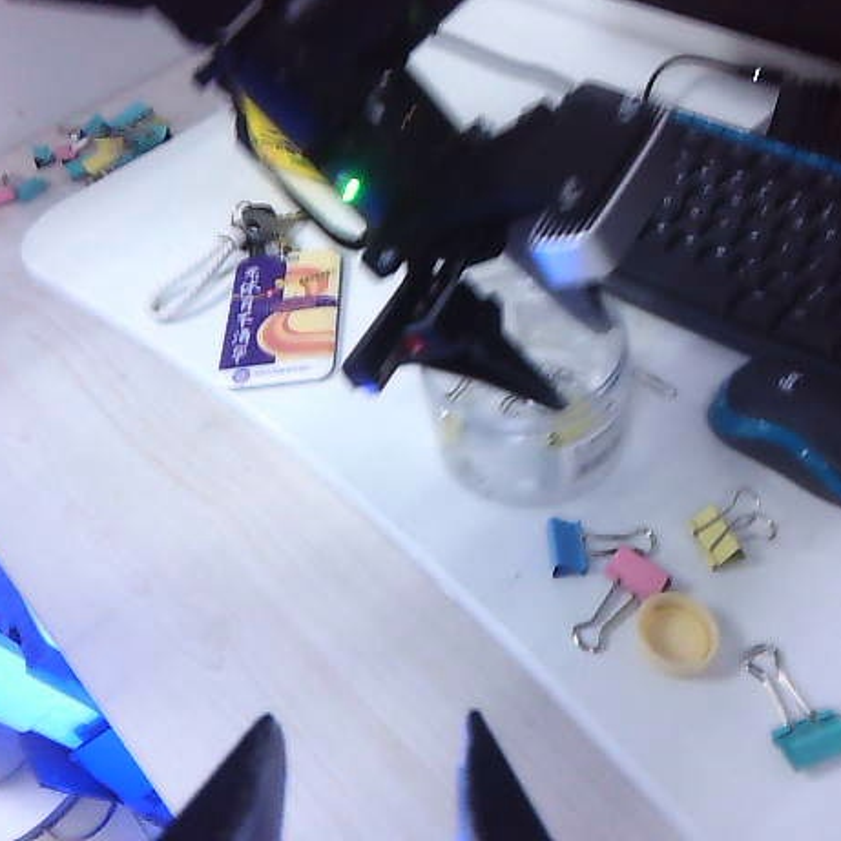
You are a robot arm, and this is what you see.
what sideways move puts the gripper in line with the mouse at pixel [816, 425]?
right by 16.4 centimeters
Forward gap along the gripper's pointing direction between gripper tips and the mouse at pixel [816, 425]?
25.1 centimeters
